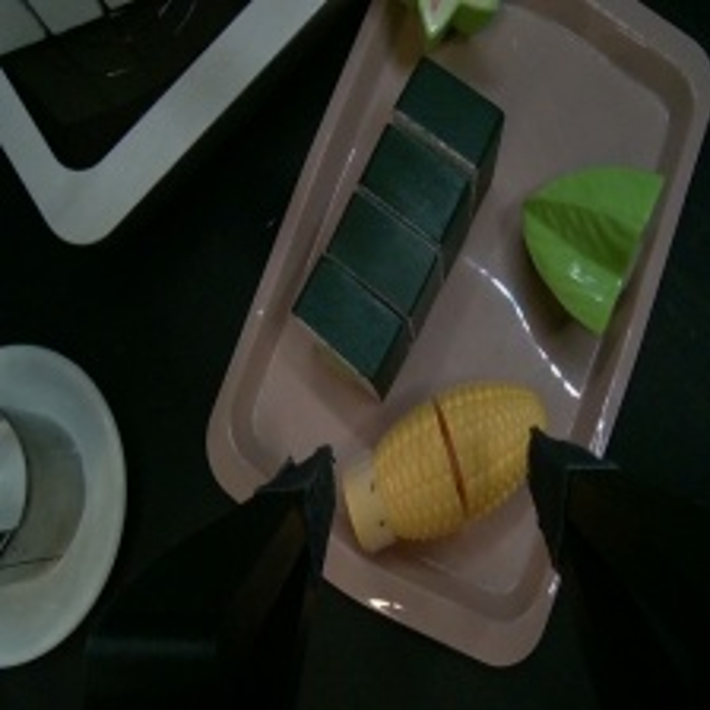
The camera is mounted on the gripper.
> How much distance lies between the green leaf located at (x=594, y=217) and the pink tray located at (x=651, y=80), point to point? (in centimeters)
7.7
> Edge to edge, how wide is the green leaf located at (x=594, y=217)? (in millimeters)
43
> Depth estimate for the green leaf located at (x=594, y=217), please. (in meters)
0.182
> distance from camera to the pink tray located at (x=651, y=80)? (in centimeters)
21.8
